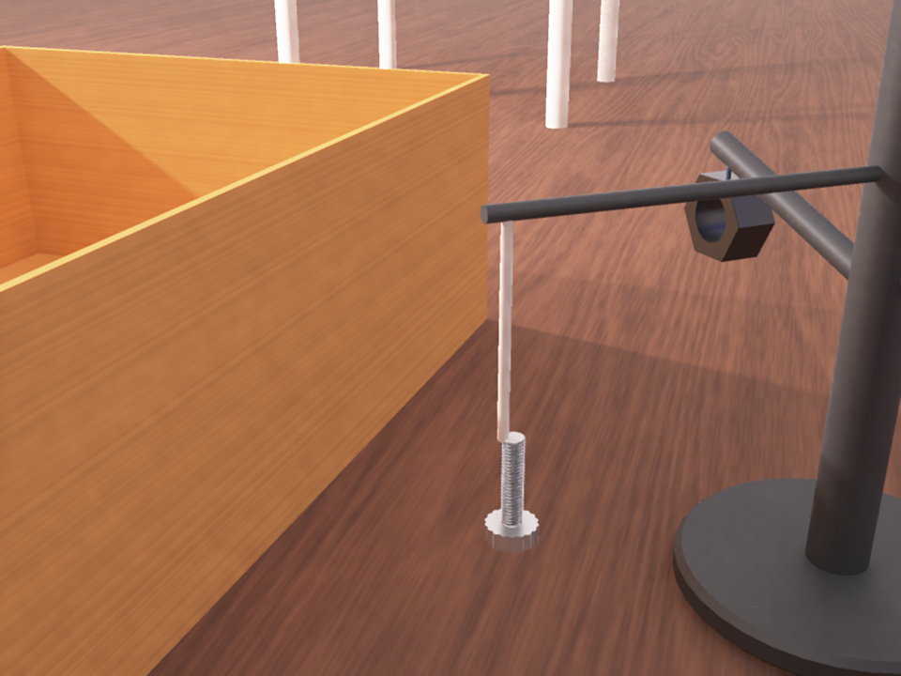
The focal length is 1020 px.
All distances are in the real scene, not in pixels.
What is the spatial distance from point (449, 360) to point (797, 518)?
0.261 metres

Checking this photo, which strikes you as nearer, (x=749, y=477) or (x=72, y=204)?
(x=749, y=477)

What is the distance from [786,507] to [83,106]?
59.2 cm

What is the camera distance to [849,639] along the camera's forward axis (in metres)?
0.390

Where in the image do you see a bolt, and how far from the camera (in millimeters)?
(511, 518), 360 millimeters

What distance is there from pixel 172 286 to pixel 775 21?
2391 millimetres

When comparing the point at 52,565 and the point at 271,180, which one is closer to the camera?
the point at 52,565

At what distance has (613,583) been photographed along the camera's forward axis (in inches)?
17.53

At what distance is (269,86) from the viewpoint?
716 millimetres

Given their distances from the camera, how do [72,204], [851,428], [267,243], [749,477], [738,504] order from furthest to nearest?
[72,204] → [749,477] → [738,504] → [267,243] → [851,428]

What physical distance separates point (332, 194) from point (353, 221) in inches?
1.07

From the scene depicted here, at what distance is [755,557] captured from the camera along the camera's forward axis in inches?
17.29

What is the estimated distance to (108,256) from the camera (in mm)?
338

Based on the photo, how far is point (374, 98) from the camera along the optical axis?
69.0 cm

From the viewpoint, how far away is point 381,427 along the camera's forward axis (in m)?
0.575

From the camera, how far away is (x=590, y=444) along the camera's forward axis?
1.833 ft

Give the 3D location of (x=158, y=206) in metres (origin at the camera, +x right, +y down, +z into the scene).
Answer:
(-0.226, -0.102, 0.791)

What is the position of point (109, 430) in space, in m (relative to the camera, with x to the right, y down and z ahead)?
(-0.117, 0.032, 0.351)
